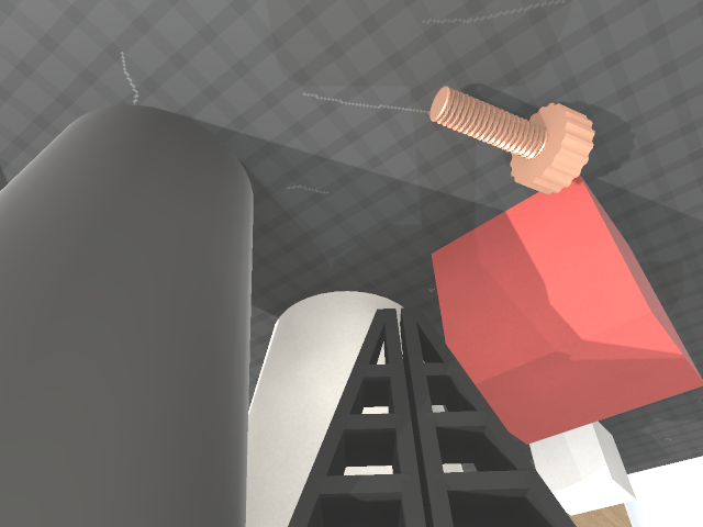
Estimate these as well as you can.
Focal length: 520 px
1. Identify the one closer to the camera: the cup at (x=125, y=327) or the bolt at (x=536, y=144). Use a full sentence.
Of the two, the cup at (x=125, y=327) and the bolt at (x=536, y=144), the one nearest the camera is the cup.
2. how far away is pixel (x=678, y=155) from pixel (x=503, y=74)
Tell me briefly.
Going straight from pixel (x=503, y=74) to pixel (x=678, y=155) covers 2.1 inches.
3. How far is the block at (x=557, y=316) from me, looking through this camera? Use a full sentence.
The distance between the lens and the block at (x=557, y=316) is 4.6 inches.
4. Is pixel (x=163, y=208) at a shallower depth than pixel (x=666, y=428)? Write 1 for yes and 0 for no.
1
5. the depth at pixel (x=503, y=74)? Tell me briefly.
Pixel (x=503, y=74) lies at roughly 4.6 inches from the camera.
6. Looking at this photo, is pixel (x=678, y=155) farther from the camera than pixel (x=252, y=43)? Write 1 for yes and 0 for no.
1
